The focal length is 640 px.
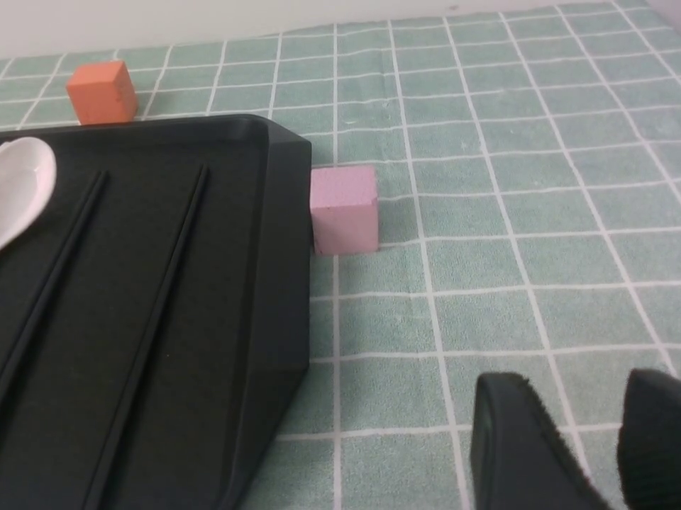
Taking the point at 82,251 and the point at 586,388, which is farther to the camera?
the point at 82,251

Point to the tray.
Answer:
(279, 248)

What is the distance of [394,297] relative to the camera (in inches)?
13.23

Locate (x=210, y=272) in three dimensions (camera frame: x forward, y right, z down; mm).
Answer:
(357, -73, 10)

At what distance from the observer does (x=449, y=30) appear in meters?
0.578

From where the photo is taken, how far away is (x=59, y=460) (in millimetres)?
274

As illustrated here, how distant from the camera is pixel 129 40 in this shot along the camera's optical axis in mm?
610

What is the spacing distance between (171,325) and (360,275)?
4.09 inches

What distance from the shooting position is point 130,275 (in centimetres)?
36.0

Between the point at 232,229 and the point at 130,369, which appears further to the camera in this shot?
the point at 232,229

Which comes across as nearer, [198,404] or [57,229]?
[198,404]

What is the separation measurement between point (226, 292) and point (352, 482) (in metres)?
0.129

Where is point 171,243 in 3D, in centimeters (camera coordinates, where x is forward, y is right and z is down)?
(37.8, -10.0, -0.7)

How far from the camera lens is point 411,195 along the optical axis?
0.401 meters

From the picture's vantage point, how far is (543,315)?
317 mm

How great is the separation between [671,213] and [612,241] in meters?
0.042

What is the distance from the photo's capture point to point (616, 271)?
336 mm

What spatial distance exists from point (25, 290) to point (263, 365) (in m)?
0.168
